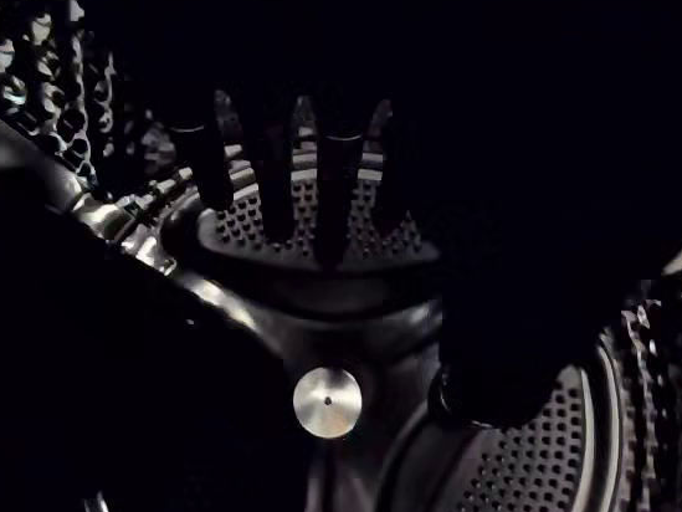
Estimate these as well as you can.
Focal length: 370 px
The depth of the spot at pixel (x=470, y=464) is 35 cm.
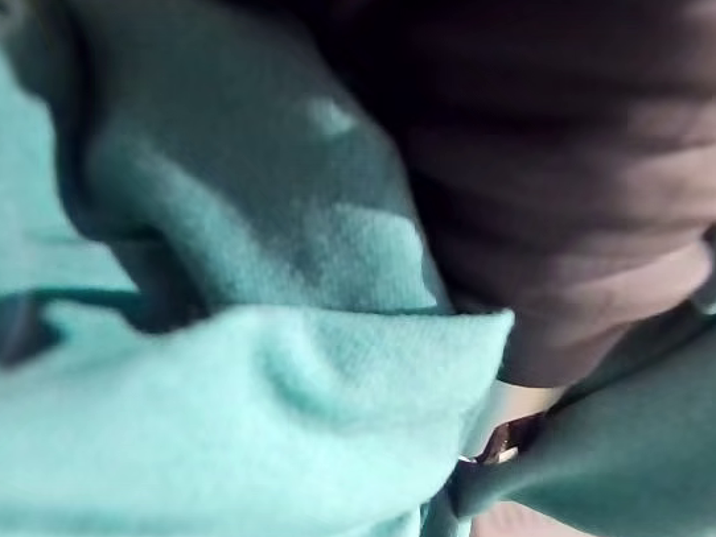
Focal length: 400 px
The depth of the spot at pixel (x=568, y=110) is 5 cm.
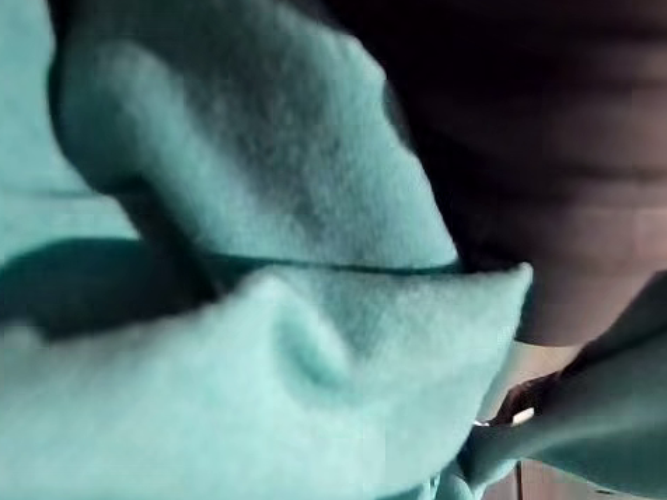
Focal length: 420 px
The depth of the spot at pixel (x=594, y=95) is 6 cm.
